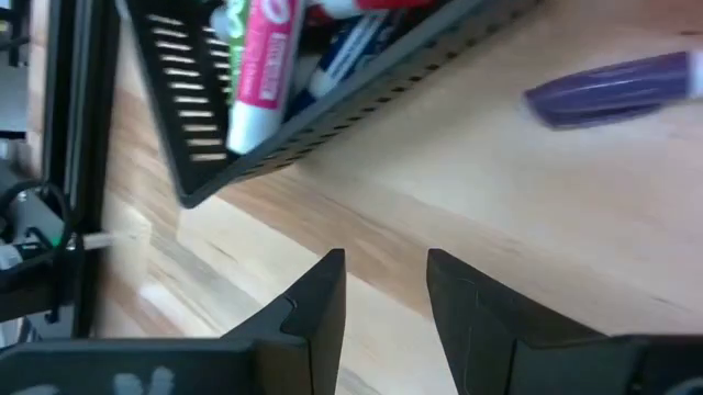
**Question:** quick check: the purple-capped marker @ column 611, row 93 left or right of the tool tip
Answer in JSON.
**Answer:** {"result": "right"}

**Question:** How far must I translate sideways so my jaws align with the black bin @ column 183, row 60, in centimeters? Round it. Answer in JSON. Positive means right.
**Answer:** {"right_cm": -9}

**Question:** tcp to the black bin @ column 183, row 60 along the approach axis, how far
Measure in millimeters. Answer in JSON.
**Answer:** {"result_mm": 73}

